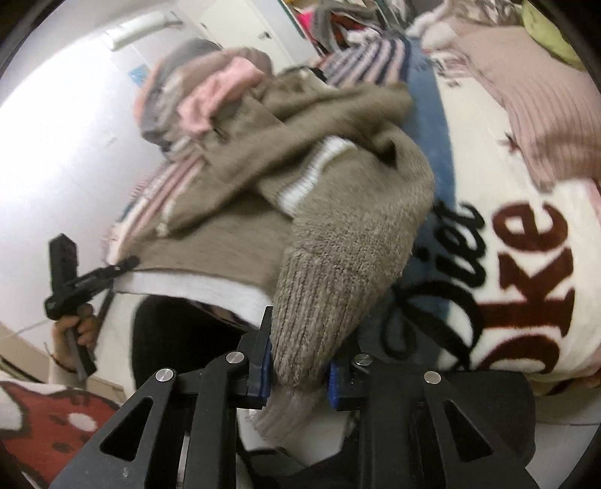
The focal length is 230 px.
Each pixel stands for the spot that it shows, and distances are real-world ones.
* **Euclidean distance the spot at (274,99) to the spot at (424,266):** 41.3 cm
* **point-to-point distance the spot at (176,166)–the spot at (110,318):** 176.5 cm
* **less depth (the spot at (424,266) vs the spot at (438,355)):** The spot at (438,355)
